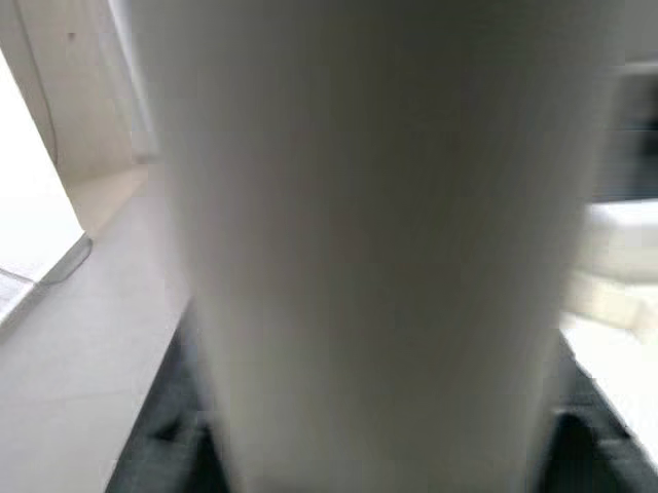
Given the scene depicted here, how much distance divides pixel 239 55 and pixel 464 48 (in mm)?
20

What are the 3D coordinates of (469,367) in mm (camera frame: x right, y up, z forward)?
(18, -16, 51)

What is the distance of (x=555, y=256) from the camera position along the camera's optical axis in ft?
0.15

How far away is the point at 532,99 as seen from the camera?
3.8cm

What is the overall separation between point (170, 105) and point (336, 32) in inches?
0.76

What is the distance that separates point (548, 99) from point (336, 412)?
4.4 centimetres

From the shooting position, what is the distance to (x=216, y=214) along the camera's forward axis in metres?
0.05

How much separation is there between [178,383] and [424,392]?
0.131ft

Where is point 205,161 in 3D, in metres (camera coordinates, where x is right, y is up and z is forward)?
(-0.013, 0.008, 0.044)

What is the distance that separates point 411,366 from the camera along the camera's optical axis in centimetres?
5.0

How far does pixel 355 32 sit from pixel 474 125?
0.045 ft

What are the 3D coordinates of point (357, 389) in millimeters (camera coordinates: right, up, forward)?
(4, -19, 52)

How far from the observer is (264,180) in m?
0.04

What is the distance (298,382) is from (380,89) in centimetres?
3.7

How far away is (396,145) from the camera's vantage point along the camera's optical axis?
40 mm

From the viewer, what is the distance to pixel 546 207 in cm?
4.3

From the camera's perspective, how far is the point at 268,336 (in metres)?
0.05

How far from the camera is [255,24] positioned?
0.04 meters
